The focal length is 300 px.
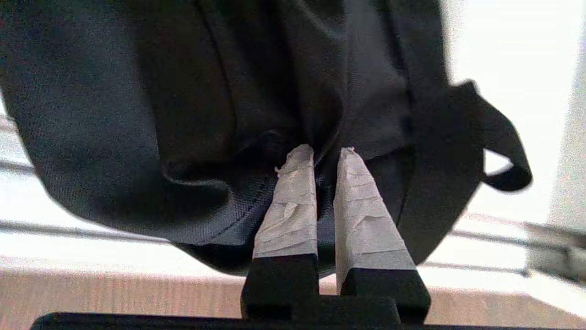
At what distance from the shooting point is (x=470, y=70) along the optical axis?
0.355 m

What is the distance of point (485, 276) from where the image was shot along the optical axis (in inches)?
15.38

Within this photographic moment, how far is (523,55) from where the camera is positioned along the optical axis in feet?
1.258

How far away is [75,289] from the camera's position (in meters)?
0.270

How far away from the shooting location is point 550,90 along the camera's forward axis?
407 millimetres

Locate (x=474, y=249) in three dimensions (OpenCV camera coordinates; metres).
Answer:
(0.233, 0.105, 0.383)

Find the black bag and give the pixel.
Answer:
(137, 113)

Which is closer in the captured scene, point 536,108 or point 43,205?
point 43,205

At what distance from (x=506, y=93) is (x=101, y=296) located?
517mm

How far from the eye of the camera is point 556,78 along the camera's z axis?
408mm

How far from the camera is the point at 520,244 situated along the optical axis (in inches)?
16.40

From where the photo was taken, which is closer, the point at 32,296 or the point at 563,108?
the point at 32,296

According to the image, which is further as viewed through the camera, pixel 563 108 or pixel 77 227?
pixel 563 108

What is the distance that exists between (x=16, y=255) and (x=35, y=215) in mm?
29

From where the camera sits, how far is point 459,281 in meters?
0.372

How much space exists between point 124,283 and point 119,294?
1.2cm

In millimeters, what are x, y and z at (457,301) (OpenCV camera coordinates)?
(261, 215, 475)

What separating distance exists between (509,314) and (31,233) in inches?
27.40
